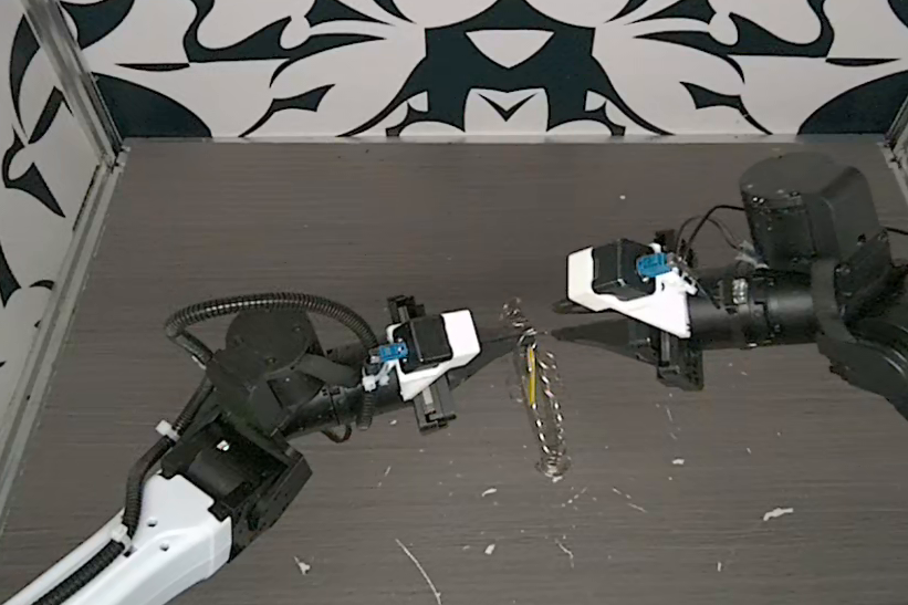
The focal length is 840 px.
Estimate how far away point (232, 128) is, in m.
1.256
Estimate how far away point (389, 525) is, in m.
0.886
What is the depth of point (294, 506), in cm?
59.5
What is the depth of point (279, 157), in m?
1.215
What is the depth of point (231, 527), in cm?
54.3
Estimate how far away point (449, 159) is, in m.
1.249
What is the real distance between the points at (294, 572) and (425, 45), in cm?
68.1
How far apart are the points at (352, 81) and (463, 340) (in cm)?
72.5
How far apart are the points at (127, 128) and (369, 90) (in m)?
0.380
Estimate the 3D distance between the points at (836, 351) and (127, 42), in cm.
98.9
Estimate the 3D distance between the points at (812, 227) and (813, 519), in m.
0.527
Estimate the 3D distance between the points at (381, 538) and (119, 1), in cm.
74.4
